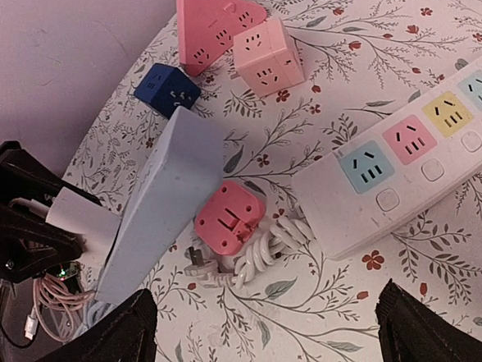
Q: If you stood behind the camera looking the way it points, which hand would be on the side of the navy cube at 166,89: left or right?
A: left
Q: Scanning the photo from its left edge to its right, does the centre come before or after the navy cube at 166,89?
A: after
Q: Counting pixel rows from the top of the image, which of the navy cube at 166,89 or the pink wedge-shaped block at 211,21 has the higher row index?
A: the navy cube
